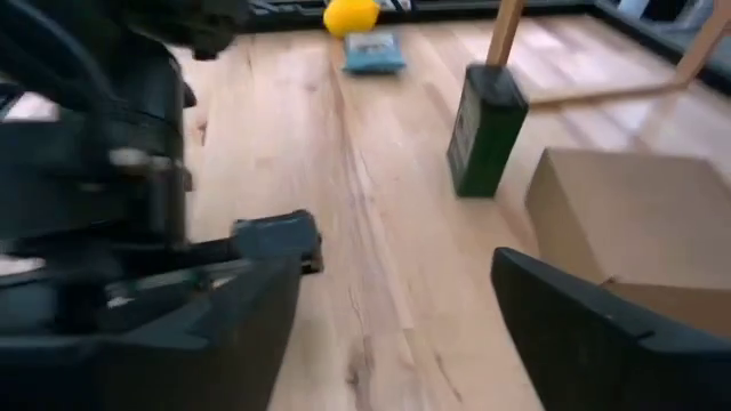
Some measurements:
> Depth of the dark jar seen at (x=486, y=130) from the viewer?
237mm
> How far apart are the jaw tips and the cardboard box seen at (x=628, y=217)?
161mm
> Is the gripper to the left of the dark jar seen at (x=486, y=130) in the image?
yes
